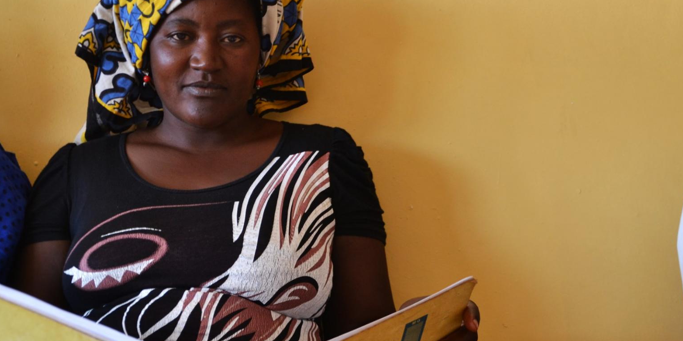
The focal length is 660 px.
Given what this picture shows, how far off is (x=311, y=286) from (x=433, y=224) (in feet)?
1.22

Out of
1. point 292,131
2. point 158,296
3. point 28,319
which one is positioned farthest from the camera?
point 292,131

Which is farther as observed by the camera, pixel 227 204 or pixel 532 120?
pixel 532 120

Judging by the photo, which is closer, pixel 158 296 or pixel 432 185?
pixel 158 296

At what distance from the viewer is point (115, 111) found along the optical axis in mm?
1275

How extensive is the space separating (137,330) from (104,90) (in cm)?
47

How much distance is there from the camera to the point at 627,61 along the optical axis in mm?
1411

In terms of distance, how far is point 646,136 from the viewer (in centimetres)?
142

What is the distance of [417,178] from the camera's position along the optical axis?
4.62 feet

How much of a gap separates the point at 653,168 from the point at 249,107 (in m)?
0.87

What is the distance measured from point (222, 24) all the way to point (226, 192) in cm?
29

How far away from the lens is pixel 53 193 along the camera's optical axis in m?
1.20

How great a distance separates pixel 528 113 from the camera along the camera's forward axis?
4.62ft

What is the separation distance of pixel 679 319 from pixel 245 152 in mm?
1000

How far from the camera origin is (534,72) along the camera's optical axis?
1405 millimetres

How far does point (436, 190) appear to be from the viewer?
141cm

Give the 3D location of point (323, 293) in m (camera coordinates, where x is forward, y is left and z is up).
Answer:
(1.16, 0.03, -0.22)

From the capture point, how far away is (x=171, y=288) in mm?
1089

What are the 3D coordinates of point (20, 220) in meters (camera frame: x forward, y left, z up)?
(1.16, 0.56, -0.09)

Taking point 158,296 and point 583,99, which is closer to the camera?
point 158,296

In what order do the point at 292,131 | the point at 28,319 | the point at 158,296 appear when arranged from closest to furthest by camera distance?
the point at 28,319, the point at 158,296, the point at 292,131

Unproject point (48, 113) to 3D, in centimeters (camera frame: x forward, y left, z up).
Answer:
(136, 60, 12)

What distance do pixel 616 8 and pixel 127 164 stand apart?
3.43 feet
